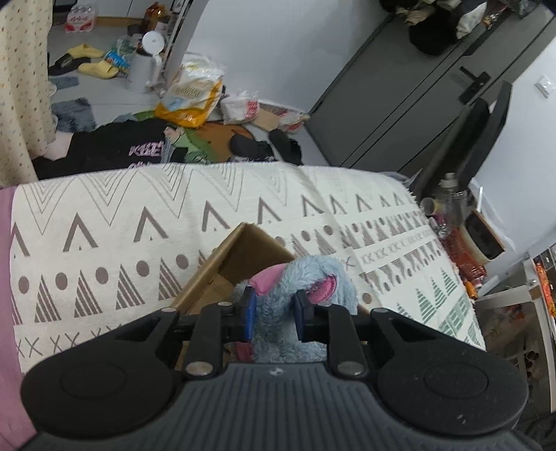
Can you tell me whether the plush toy near column 305, row 278 or the surface at column 320, row 125 is closer to the camera?
plush toy near column 305, row 278
Can you tell me whether the surface at column 278, row 218 or the surface at column 473, row 190 is closer to the camera?
surface at column 278, row 218
Can you tell me whether the surface at column 301, row 49 or the surface at column 269, row 24 is closer to the camera?
surface at column 269, row 24
Can you tell me whether the surface at column 380, row 64 or the surface at column 397, row 354 is closer to the camera?
surface at column 397, row 354
